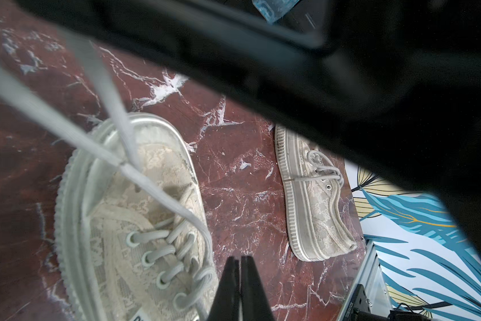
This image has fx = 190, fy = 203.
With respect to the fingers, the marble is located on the left.
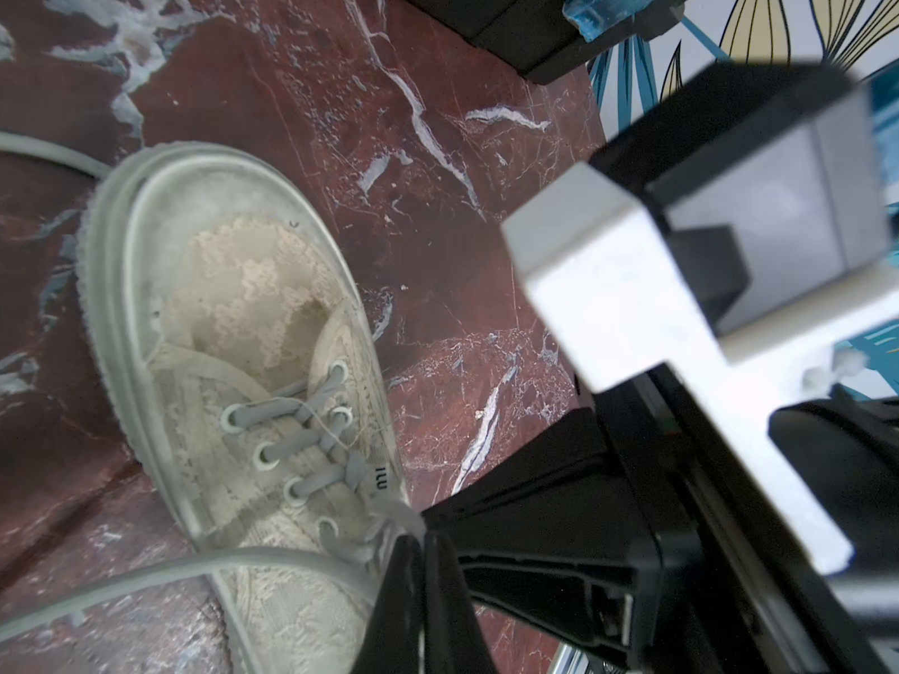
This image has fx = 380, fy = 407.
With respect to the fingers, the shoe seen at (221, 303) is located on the left.
